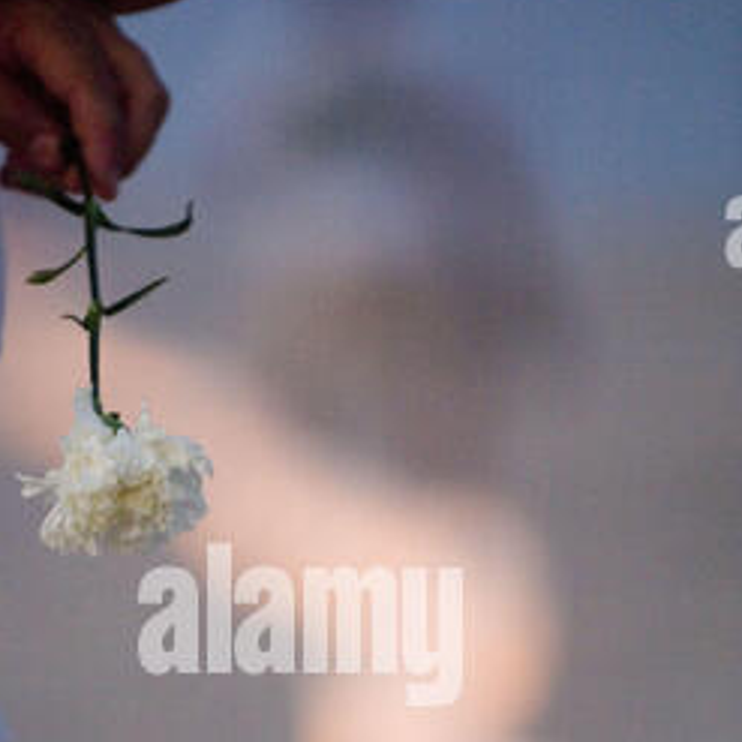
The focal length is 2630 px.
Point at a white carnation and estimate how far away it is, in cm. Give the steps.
Position in the image: (118, 485)
Edge pixels: (25, 497), (208, 470)
Span in the image = sqrt((208 - 25)^2 + (497 - 470)^2) = 185 px
Actual span ≈ 6.5 cm
Depth = focal length * actual span / span in the image = 2630 * 6.5 / 185 = 92.4 cm
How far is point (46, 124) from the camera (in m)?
0.990
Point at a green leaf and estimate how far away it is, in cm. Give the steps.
Position in the image: (148, 232)
Edge pixels: (97, 223), (187, 226)
Span in the image = sqrt((187 - 97)^2 + (226 - 223)^2) = 90 px
Actual span ≈ 3.2 cm
Depth = focal length * actual span / span in the image = 2630 * 3.2 / 90 = 93.5 cm
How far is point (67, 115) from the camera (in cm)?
99.5
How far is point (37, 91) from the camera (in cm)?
99.0
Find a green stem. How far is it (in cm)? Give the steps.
Position in the image: (94, 283)
Edge pixels: (76, 151), (103, 419)
Span in the image = sqrt((103 - 76)^2 + (419 - 151)^2) = 269 px
Actual span ≈ 9.6 cm
Depth = focal length * actual span / span in the image = 2630 * 9.6 / 269 = 93.9 cm
